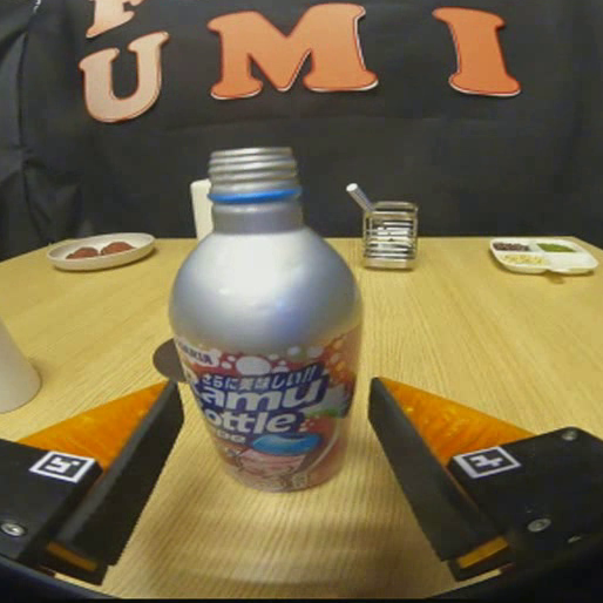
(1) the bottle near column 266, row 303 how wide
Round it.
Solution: About 7 centimetres.
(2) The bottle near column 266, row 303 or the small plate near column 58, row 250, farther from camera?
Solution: The small plate.
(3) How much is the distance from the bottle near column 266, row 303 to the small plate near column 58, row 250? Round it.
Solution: About 69 centimetres.
